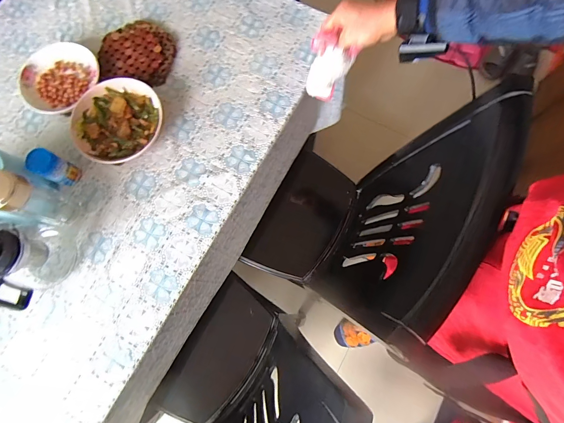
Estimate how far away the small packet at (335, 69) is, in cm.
55.8
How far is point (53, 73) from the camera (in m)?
0.676
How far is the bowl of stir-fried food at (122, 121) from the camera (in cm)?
65.9
